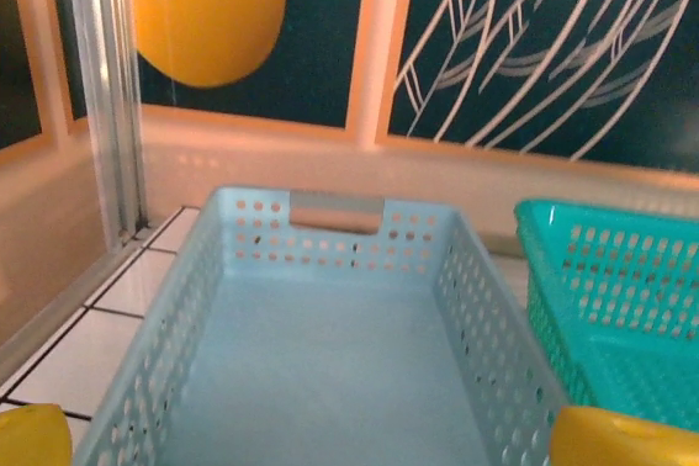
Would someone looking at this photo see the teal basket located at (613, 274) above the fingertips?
yes

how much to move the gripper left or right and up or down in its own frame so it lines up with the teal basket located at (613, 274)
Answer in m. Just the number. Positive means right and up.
(0.242, -0.112)

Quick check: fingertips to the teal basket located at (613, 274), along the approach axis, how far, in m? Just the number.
0.266

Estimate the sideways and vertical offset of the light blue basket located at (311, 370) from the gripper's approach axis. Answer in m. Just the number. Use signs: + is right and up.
(0.004, -0.152)

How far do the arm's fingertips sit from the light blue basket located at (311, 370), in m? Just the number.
0.251

